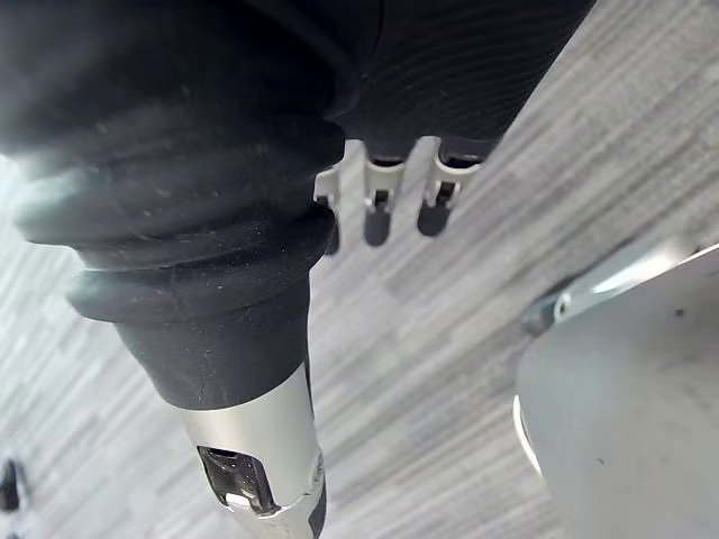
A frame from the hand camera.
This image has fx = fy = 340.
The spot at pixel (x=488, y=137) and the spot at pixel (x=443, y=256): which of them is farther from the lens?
the spot at pixel (x=443, y=256)

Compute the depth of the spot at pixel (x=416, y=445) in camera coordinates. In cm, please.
60.1 cm

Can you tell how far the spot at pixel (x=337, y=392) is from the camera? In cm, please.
65.5 cm

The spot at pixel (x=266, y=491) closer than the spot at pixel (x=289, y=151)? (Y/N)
N

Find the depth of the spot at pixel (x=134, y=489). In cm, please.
85.7 cm

